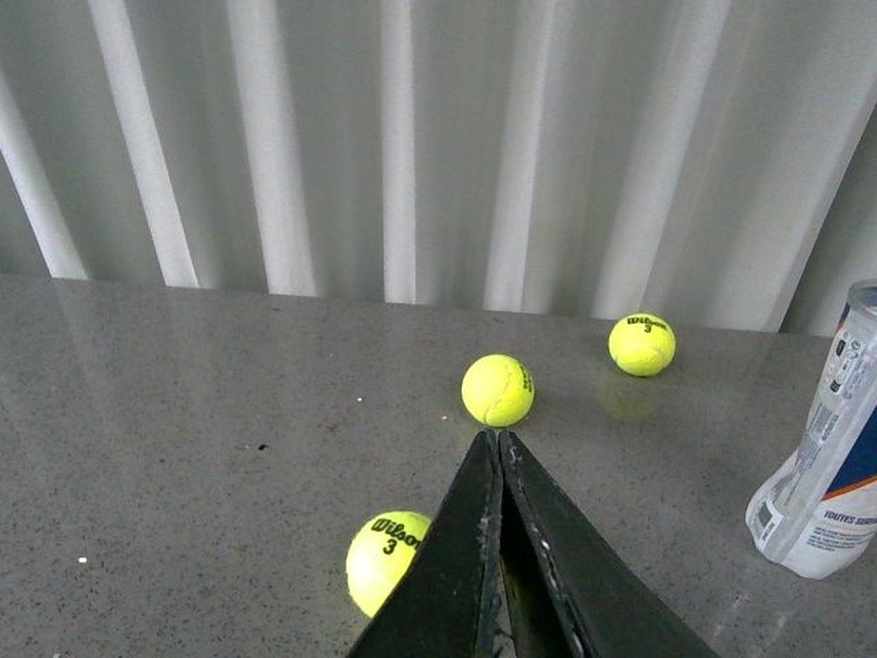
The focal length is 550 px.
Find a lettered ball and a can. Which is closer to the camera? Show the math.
Lettered ball: pixel (640, 339), depth ≈ 57.3 cm
Can: pixel (811, 517), depth ≈ 36.6 cm
Depths: 36.6 < 57.3
Closer: can
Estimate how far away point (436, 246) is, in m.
0.676
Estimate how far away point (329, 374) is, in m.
0.574
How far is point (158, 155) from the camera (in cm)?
61.5
